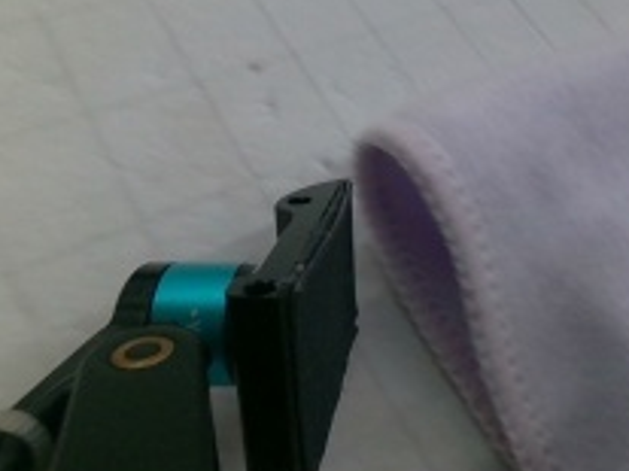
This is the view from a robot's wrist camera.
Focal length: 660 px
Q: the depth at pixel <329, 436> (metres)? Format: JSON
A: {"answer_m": 0.101}
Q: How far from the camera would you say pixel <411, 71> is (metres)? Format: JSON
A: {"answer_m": 0.138}
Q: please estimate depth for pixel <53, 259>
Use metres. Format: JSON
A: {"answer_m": 0.109}
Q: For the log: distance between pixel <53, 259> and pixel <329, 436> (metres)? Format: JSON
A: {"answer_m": 0.050}
